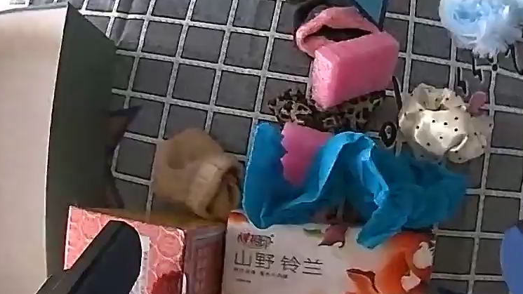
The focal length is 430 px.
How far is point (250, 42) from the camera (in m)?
0.392
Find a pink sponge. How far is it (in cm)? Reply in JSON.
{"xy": [352, 66], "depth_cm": 31.4}
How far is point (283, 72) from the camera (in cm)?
38.6
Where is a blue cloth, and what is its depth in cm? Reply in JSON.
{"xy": [352, 178], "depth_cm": 26.7}
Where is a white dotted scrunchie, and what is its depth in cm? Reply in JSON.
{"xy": [444, 125], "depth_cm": 31.6}
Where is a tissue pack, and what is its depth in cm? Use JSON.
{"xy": [331, 283], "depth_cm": 28.2}
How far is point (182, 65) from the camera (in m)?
0.386
